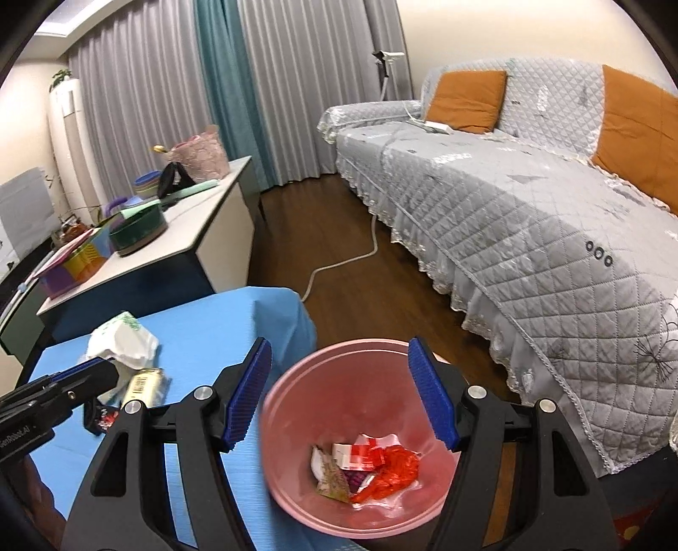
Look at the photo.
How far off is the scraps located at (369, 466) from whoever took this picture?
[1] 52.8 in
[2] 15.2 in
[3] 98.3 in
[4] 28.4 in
2
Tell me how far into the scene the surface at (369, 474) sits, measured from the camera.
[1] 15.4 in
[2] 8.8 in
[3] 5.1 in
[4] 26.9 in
1
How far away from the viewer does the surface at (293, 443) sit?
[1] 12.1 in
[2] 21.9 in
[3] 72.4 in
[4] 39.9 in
1
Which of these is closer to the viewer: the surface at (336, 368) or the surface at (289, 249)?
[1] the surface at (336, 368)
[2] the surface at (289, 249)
1
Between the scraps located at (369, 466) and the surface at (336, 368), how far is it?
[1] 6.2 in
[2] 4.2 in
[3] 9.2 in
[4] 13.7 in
3
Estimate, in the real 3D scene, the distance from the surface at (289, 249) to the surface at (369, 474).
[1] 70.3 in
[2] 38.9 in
2
